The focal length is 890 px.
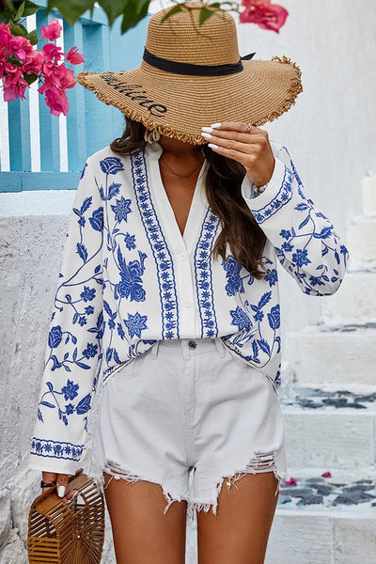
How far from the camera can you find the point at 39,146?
10.8ft

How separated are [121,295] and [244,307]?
0.96ft

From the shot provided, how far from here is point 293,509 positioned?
369 cm

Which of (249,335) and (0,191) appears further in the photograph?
(0,191)

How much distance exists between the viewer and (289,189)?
198 centimetres

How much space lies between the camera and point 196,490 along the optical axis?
6.80 ft

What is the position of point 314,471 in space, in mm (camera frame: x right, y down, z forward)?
(600, 899, 4215)

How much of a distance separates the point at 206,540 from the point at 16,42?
119 centimetres

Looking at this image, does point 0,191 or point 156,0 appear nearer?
point 0,191

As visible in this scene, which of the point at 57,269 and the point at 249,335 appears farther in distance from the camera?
the point at 57,269

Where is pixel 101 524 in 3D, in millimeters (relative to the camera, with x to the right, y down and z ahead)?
(-212, 600, 2191)

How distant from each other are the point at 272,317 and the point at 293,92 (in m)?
0.55

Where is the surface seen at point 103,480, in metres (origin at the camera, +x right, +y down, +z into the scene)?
(-0.20, 0.48, 2.14)

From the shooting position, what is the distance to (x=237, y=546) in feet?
6.64

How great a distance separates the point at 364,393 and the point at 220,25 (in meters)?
3.04

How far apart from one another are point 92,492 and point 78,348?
1.17 feet

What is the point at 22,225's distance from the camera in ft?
9.30

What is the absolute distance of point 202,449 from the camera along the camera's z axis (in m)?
2.08

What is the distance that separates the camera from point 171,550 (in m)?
2.05

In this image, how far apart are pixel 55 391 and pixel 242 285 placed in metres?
0.52

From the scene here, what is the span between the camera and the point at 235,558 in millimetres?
2025

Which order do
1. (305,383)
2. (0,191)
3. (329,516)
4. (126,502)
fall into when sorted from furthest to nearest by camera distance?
(305,383) → (329,516) → (0,191) → (126,502)

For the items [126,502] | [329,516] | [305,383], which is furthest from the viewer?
[305,383]
